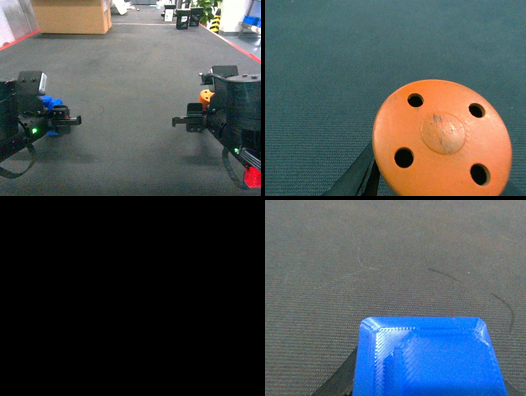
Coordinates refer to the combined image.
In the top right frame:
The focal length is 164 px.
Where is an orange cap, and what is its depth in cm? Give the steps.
Location: (442, 139)
Opposite edges: (372, 137), (508, 137)
Size in pixels = 508 - 372 = 136 px
Real size: about 5.4 cm
Distance = focal length * real size / size in pixels = 164 * 5.4 / 136 = 6.5 cm
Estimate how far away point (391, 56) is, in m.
0.245
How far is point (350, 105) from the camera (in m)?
0.184
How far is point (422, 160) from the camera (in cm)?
6.1
